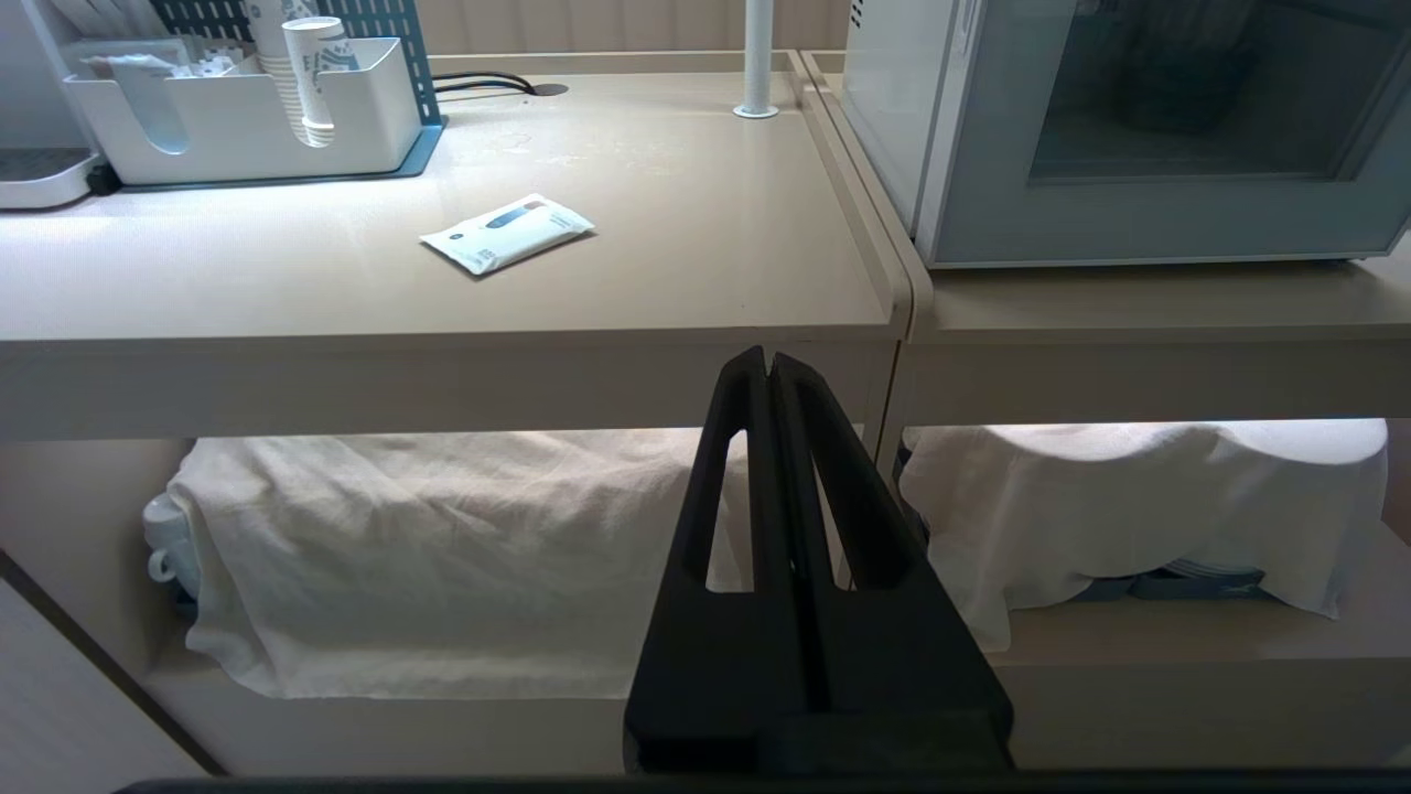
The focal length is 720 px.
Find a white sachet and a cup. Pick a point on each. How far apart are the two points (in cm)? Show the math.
White sachet: pixel (531, 224), depth ≈ 64.6 cm
Cup: pixel (315, 36), depth ≈ 68.2 cm
Difference in the image plane ≈ 28.6 cm
Depth difference = 68.2 − 64.6 = 3.6 cm
Total distance = √(difference in the image plane² + depth difference²) = √(28.6² + 3.6²) = 28.8 cm
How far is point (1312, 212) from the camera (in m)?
0.55
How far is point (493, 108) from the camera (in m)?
0.94
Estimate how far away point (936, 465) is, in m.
0.88
